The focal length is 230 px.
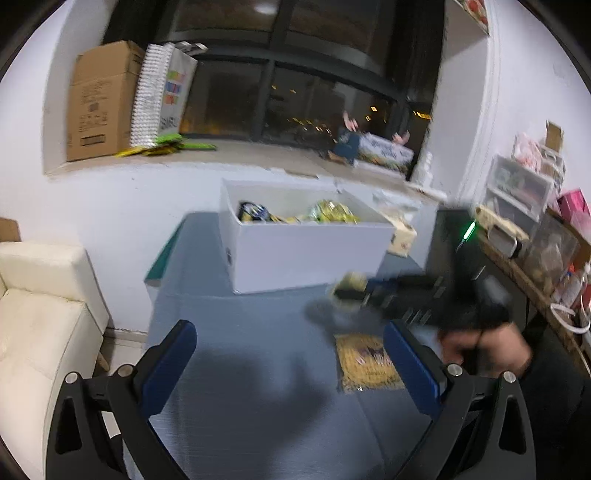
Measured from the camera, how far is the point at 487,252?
516 mm

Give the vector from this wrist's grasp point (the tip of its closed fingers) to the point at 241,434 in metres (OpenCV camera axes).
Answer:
(-0.048, 0.140, 0.037)

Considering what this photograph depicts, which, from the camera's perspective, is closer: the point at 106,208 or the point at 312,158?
the point at 106,208

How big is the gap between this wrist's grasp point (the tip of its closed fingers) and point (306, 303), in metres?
0.223

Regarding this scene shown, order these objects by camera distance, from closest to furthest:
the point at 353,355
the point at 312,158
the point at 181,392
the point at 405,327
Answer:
the point at 405,327
the point at 181,392
the point at 353,355
the point at 312,158

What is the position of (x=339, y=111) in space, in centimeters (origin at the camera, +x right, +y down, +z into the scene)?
(24.2, -72.3, 95.6)

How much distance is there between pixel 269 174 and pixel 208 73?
0.729 meters

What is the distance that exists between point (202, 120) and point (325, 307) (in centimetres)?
99.2

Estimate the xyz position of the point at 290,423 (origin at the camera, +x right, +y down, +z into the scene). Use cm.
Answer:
(-0.1, 17.3, 18.9)

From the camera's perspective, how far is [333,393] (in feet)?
0.742

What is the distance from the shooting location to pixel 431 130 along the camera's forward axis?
77.9 centimetres

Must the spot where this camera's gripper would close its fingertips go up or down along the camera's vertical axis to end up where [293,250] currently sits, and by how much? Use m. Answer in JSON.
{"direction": "up", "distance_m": 0.042}

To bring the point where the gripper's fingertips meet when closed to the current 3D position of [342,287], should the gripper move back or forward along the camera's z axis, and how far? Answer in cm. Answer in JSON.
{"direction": "forward", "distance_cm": 13.1}

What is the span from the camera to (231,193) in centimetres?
44.2

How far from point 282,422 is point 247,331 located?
5.07 inches

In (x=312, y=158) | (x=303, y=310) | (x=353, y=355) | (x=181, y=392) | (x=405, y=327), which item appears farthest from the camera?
(x=312, y=158)

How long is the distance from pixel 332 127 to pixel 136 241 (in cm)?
99.9

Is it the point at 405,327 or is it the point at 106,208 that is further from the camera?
the point at 106,208

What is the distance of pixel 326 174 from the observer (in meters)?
0.610

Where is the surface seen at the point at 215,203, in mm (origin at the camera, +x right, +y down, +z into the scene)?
(-193, -134, 546)

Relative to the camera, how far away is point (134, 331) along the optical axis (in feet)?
2.410

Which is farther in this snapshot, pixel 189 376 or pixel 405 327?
pixel 189 376

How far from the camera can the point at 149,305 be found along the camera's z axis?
0.678 m

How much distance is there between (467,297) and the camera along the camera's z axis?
140 mm

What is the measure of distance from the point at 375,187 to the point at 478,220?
0.500 meters

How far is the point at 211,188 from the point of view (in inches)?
20.57

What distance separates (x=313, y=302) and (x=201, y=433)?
0.821ft
